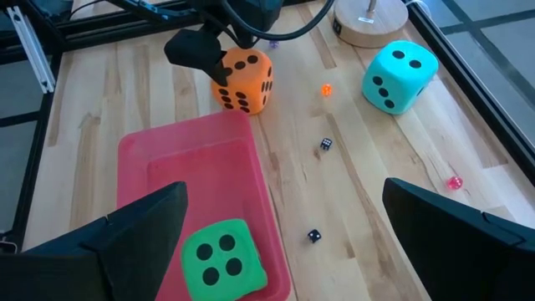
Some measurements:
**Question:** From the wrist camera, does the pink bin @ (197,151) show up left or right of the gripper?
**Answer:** left

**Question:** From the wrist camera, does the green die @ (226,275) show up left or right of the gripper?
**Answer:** left

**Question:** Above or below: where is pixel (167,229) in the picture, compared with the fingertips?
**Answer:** below

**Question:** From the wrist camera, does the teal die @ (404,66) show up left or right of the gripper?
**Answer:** right

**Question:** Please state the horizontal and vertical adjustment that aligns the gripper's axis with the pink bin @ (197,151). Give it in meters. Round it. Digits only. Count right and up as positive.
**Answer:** -0.12, -0.10

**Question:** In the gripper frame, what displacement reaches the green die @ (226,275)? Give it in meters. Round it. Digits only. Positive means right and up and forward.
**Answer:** -0.05, -0.16, 0.12

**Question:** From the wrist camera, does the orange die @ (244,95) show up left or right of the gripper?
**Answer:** left

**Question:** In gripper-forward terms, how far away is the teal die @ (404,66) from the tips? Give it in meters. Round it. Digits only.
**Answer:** 0.32

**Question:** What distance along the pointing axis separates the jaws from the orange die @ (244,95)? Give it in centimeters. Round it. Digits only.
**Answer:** 32

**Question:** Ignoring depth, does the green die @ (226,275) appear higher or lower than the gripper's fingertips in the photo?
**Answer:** lower

